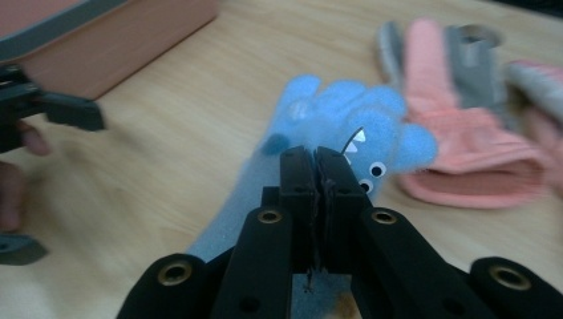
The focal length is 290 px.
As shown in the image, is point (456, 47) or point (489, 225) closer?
point (489, 225)

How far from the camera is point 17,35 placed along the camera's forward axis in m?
0.220

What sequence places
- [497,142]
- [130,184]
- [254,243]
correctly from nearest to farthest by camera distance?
[254,243] → [497,142] → [130,184]

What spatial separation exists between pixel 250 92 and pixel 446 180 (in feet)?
0.654

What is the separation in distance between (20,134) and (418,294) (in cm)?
25.1

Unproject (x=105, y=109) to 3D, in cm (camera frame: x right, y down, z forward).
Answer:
(-18.1, -5.1, 29.7)

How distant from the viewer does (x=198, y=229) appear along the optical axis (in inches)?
8.71

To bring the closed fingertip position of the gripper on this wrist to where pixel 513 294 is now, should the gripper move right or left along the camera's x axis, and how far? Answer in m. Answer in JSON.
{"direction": "right", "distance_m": 0.033}

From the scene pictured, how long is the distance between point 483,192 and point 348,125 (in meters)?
0.172

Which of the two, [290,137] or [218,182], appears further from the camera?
[218,182]

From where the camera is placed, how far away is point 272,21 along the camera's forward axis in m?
0.378

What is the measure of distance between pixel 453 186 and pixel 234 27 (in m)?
0.313

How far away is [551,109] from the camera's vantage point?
8.84 inches

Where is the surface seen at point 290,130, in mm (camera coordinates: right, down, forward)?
(3, -11, 108)

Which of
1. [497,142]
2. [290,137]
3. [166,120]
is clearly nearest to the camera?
[290,137]

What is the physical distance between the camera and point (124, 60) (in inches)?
11.99

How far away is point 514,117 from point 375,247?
300mm

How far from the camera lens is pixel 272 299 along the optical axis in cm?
4.7

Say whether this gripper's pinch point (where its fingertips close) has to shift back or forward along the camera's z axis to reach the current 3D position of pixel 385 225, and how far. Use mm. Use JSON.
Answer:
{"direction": "back", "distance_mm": 46}

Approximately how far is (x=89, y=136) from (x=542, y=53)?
49.1 cm

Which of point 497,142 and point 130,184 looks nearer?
point 497,142

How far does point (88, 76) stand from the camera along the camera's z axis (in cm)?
28.1

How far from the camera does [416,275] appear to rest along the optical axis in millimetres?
51

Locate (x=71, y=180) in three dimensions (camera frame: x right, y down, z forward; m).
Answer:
(-0.183, 0.018, 0.250)

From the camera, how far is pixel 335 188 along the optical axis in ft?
0.244

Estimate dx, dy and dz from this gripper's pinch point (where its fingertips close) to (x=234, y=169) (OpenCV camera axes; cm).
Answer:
(-4.9, 0.2, 13.8)

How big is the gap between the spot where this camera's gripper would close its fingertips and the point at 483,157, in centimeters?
14.8
